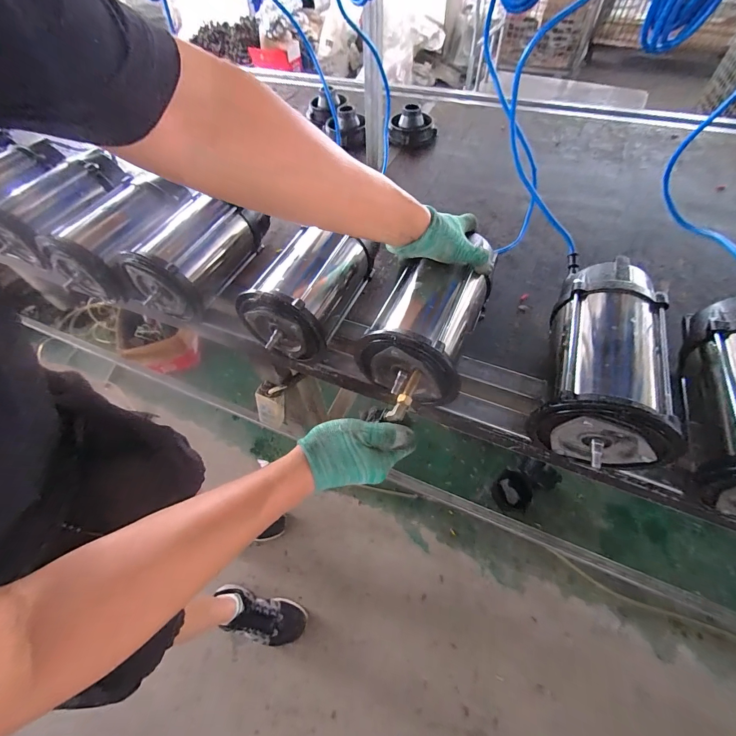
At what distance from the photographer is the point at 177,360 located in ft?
4.82

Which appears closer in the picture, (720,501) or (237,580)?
(720,501)

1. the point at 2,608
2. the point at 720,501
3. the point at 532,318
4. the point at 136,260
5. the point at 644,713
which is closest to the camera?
the point at 2,608

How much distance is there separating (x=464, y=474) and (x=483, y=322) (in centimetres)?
84.3

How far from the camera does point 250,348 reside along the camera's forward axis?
593mm

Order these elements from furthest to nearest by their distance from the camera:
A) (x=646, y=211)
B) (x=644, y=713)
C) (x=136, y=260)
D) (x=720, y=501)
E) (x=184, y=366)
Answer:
(x=184, y=366) → (x=644, y=713) → (x=646, y=211) → (x=136, y=260) → (x=720, y=501)

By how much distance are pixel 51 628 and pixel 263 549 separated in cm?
98.7

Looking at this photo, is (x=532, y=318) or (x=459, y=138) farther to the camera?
(x=459, y=138)

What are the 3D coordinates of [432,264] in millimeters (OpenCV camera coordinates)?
(89, -143, 466)

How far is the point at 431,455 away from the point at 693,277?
90.8 cm

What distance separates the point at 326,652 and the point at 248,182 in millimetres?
1209

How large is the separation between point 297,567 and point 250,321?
92.2 cm

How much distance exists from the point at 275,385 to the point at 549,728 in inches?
45.13

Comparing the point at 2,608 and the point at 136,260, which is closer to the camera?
the point at 2,608

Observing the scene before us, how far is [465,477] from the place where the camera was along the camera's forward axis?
1.25 metres

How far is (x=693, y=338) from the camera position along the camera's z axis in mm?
459

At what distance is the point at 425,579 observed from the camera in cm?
107.9

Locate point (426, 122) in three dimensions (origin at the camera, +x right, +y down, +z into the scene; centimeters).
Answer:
(15.7, -66.6, 91.6)

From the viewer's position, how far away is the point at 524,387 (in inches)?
19.56

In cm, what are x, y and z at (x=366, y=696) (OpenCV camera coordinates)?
(-0.4, 90.8, 93.5)

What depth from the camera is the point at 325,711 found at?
92.8cm

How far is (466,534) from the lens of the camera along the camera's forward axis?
1135mm

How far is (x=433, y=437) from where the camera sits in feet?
4.34
